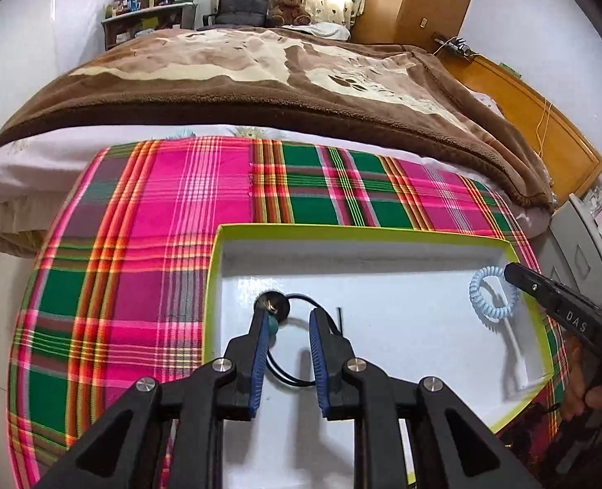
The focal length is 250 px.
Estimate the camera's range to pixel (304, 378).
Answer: approximately 126 millimetres
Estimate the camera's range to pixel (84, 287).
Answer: approximately 122 millimetres
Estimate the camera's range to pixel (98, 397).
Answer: approximately 88 millimetres
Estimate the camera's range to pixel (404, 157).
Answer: approximately 389 millimetres
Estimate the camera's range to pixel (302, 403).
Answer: approximately 117 millimetres
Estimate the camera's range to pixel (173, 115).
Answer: approximately 309 millimetres
